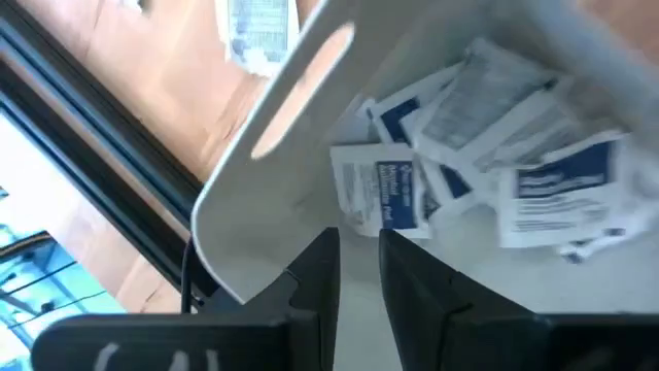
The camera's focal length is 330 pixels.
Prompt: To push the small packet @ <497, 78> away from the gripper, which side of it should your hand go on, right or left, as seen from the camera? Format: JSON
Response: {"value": "left"}

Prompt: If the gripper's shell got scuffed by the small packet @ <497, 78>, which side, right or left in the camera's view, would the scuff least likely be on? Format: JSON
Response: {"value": "left"}

